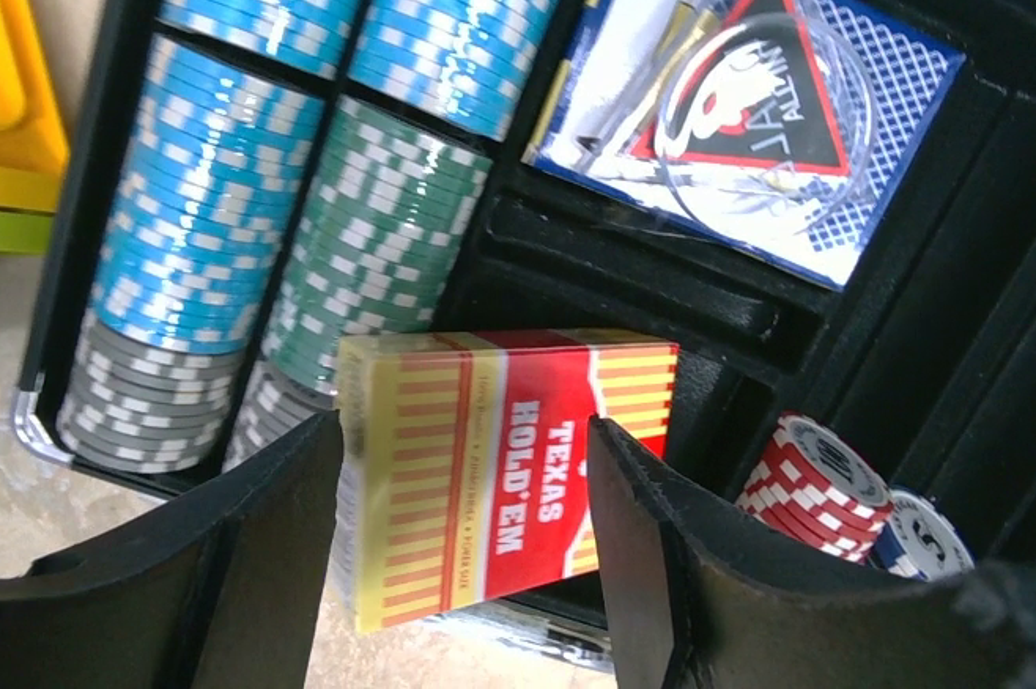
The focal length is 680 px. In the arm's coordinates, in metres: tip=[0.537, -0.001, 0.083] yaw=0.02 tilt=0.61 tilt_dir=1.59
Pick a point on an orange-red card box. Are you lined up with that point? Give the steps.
Orange-red card box: at (499, 453)
Where the gripper would land, going straight down: (464, 418)
Error right in the image ≈ 0.009 m
Error up in the image ≈ -0.011 m
Image right, in the arm's axes = (cos(yaw), sin(yaw)) = (cos(0.02), sin(0.02)) = (1.000, 0.020)
Image up, in the arm's axes = (-sin(yaw), cos(yaw)) = (-0.020, 1.000)
Move = error right * image right + error up * image up = 0.009 * (1.000, 0.020) + (-0.011) * (-0.020, 1.000) = (0.009, -0.011) m
Target = tip + move = (0.537, -0.001) + (0.009, -0.011) = (0.546, -0.012) m
Distance to move = sqrt(0.009^2 + (-0.011)^2) = 0.014 m
Lined up (within 0.02 m)? 0.014 < 0.02, so yes
